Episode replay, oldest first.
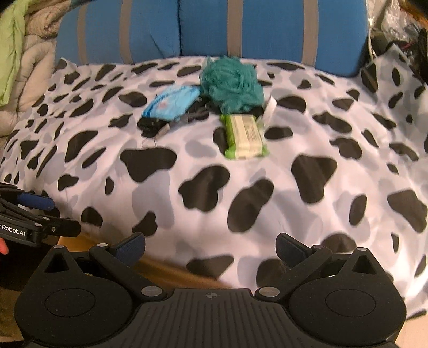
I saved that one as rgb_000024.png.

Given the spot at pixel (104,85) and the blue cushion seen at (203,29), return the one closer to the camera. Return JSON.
{"estimate": "blue cushion seen at (203,29)"}

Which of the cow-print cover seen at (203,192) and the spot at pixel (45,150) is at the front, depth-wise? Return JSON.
{"estimate": "cow-print cover seen at (203,192)"}

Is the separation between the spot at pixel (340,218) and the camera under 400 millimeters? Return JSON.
{"estimate": true}

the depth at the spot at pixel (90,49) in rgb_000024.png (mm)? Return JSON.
{"estimate_mm": 535}

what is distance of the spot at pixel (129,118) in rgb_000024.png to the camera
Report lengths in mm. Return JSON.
{"estimate_mm": 387}

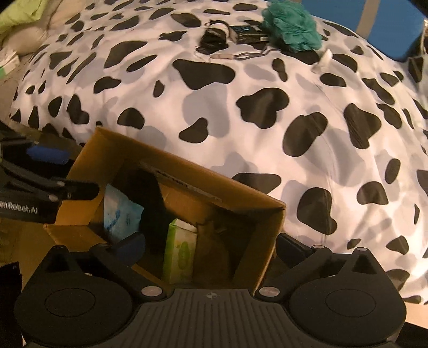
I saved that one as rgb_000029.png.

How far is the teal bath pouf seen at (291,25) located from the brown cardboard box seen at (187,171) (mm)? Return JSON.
{"estimate_mm": 317}

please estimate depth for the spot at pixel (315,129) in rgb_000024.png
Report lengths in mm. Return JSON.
{"estimate_mm": 303}

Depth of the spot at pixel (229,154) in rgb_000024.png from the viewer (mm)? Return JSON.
{"estimate_mm": 298}

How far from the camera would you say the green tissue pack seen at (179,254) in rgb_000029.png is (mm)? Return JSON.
{"estimate_mm": 280}

